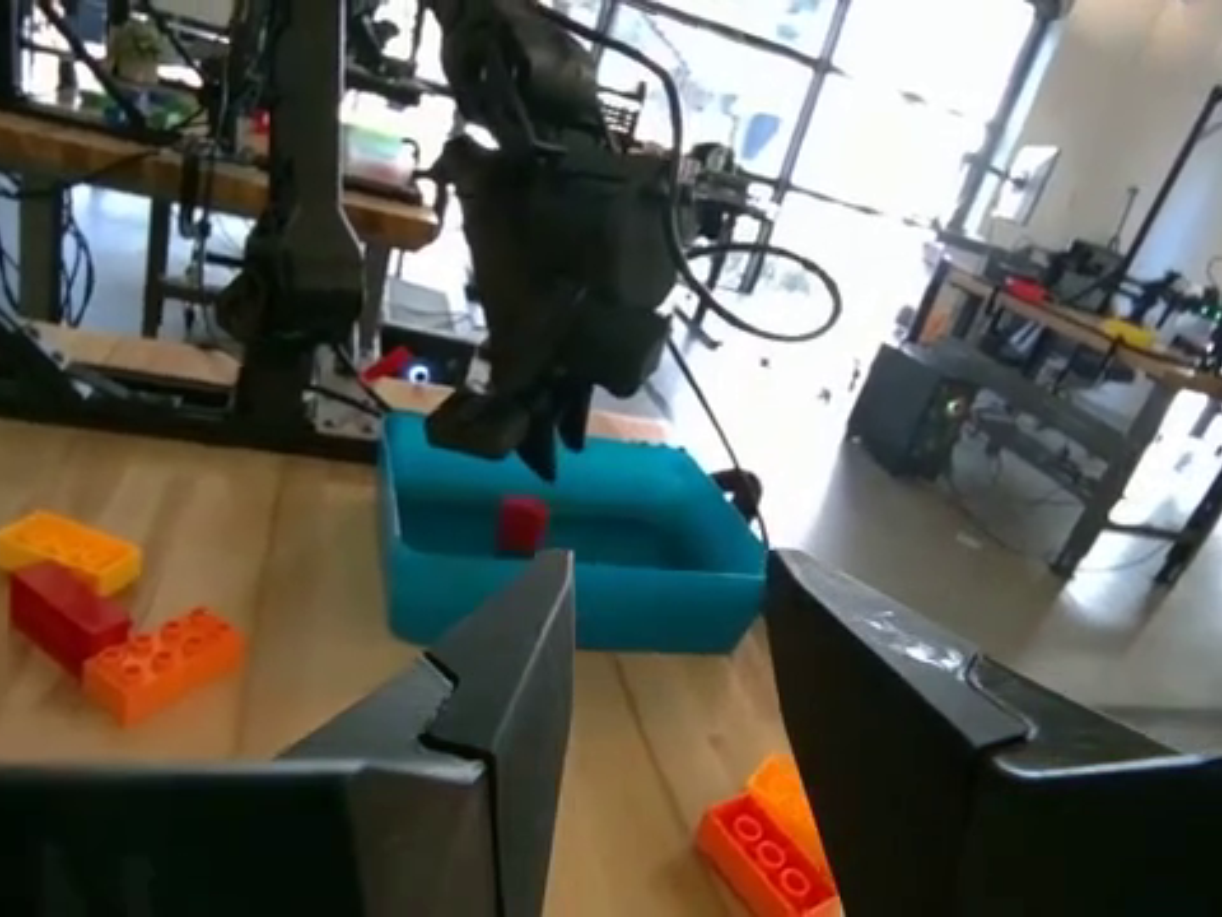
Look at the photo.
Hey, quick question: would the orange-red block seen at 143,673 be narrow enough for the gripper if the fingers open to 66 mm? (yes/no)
Yes

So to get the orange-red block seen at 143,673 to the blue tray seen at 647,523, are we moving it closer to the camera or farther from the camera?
Farther

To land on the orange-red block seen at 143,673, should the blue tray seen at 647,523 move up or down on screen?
Down

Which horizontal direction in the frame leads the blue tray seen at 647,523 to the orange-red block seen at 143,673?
Left

